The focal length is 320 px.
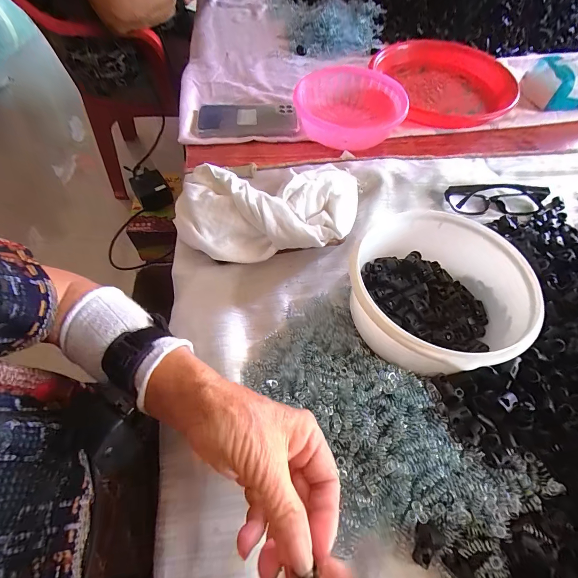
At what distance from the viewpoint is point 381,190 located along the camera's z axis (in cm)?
43.4

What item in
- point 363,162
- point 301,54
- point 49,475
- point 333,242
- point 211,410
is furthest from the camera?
point 301,54

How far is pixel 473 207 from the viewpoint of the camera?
1.426ft

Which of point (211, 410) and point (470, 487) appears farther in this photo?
point (470, 487)

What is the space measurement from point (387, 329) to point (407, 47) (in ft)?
2.274

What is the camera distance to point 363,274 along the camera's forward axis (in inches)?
13.56

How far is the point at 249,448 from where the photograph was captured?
189 mm

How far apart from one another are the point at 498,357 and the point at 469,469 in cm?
9.1

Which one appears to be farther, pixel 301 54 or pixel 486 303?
pixel 301 54

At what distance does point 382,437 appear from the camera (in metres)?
0.260

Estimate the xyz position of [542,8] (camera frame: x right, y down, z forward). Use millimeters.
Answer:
(556, -615, 693)

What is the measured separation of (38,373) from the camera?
26.4 centimetres

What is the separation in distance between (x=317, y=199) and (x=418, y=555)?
34.2 cm

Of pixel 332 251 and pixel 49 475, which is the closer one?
pixel 49 475

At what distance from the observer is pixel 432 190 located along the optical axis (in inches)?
17.34

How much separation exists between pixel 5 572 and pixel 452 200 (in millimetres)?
545

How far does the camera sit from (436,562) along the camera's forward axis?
241 mm

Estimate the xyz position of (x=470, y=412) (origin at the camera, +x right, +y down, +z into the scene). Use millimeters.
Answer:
(148, 101, 257)

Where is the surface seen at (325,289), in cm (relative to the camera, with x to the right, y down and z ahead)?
(4.2, 0.0, 36.1)

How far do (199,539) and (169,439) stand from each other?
79mm

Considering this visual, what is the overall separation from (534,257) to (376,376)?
0.228 m

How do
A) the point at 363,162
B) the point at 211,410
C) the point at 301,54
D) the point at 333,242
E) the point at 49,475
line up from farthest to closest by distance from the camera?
the point at 301,54, the point at 363,162, the point at 333,242, the point at 49,475, the point at 211,410

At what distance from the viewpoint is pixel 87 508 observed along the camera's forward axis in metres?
0.263
